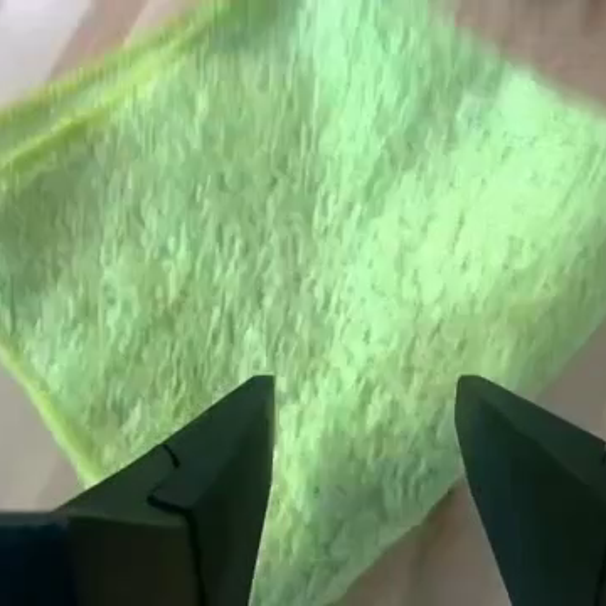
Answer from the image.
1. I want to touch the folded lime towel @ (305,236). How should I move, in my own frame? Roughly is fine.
0.01 meters left; 0.03 meters up; 0.04 meters forward
